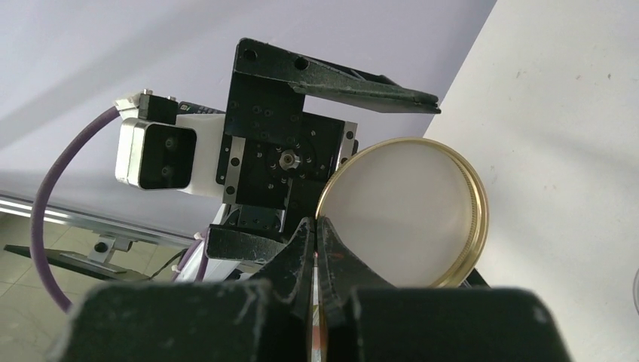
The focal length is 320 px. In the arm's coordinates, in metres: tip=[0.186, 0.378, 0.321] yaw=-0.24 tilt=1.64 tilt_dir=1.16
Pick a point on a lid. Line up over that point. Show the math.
Lid: pixel (407, 211)
Where the gripper would land: (388, 241)
Error right in the picture ≈ 0.013 m
Error up in the picture ≈ 0.010 m
Picture right, in the arm's axes = (cos(yaw), sin(yaw)) = (cos(-0.24), sin(-0.24)) = (0.971, -0.238)
Picture up, in the arm's axes = (-sin(yaw), cos(yaw)) = (0.238, 0.971)
Move = error right * picture right + error up * picture up = 0.013 * (0.971, -0.238) + 0.010 * (0.238, 0.971) = (0.015, 0.007) m
Goal = tip + move = (0.186, 0.378) + (0.015, 0.007) = (0.201, 0.385) m
Length of the move = sqrt(0.015^2 + 0.007^2) = 0.017 m
Lined up before moving (within 0.02 m)? 0.017 < 0.02, so yes
